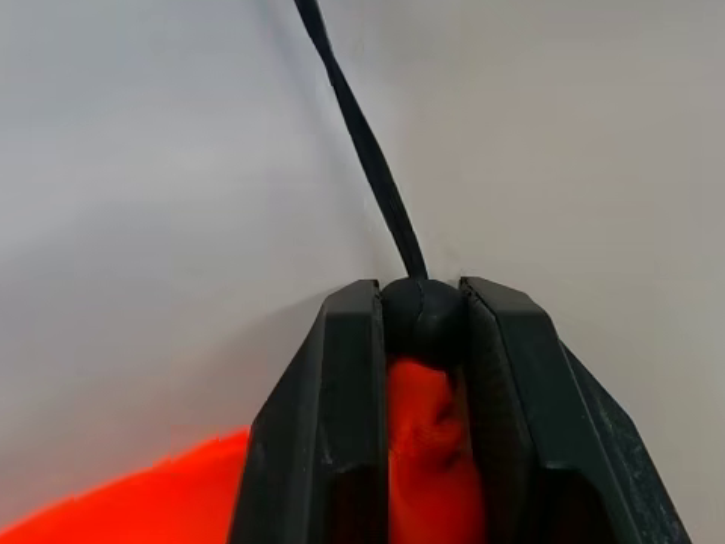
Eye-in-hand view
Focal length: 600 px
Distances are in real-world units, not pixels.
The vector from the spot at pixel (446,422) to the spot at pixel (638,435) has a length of 2.6cm.
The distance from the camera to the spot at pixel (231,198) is 11.6cm.
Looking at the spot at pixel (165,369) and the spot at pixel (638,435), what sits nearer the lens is the spot at pixel (638,435).
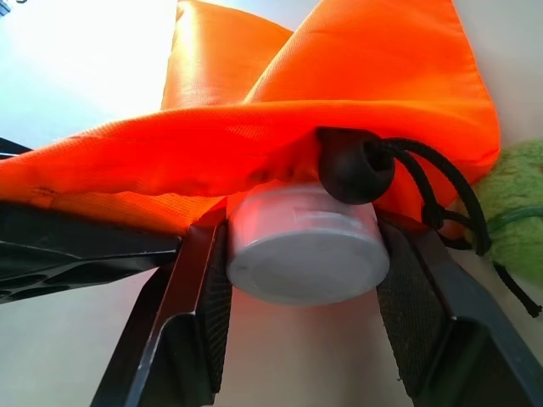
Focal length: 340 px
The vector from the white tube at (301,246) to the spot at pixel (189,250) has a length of 2.4cm.
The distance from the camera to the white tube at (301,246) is 7.1cm.
